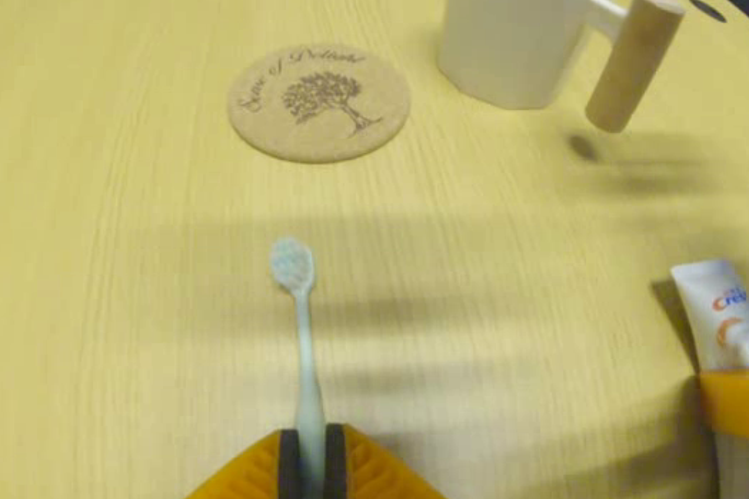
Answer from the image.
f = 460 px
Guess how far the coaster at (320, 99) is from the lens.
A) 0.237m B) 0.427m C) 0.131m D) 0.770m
A) 0.237m
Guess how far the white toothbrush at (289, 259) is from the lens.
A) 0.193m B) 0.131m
A) 0.193m
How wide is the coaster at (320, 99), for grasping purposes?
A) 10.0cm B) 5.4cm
A) 10.0cm
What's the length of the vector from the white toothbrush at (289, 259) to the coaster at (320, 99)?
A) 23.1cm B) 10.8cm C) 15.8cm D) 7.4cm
B) 10.8cm
